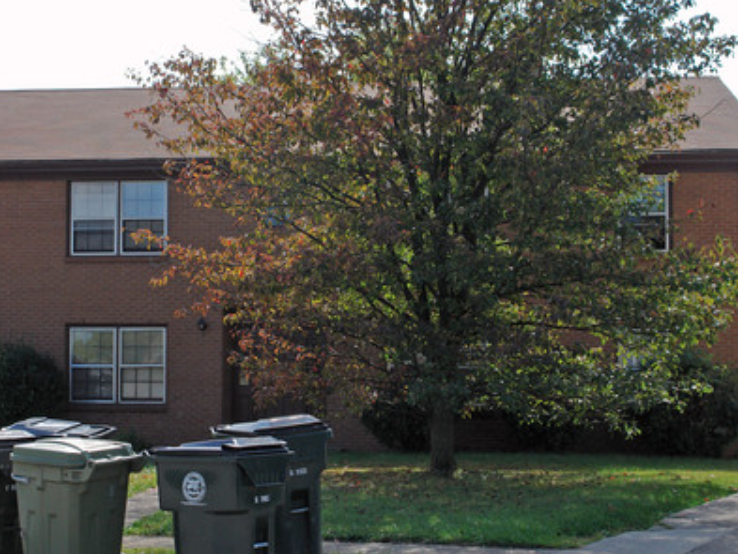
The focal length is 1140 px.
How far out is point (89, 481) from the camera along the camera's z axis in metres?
8.31

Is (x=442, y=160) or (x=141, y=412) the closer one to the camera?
(x=442, y=160)

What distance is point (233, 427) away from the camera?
9050 millimetres

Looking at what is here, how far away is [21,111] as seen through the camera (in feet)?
82.8

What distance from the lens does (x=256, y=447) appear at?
8003mm

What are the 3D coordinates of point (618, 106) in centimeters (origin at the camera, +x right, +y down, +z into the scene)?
(307, -211, 1423)

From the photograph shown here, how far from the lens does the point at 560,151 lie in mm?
14055

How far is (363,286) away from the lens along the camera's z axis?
1480 cm

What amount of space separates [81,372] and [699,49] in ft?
42.4

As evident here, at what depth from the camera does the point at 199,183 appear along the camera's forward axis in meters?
15.6

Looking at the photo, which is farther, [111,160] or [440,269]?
[111,160]

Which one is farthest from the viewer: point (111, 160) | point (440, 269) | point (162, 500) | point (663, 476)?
point (111, 160)

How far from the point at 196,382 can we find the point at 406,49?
9544 millimetres

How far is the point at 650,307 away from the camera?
1477 centimetres

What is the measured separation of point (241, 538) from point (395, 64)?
8191 mm

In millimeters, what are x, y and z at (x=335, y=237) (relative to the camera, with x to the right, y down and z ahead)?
(-452, -525, 15160)

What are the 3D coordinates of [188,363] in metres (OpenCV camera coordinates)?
(-3.43, 1.65, 21.55)

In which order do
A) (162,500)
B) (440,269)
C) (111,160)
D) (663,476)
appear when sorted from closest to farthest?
(162,500) < (440,269) < (663,476) < (111,160)

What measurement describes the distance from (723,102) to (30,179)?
14.1 metres

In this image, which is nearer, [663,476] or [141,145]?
[663,476]

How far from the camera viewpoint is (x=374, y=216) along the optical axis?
14202 millimetres

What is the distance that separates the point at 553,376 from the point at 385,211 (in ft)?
10.1

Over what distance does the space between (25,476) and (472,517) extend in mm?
5155
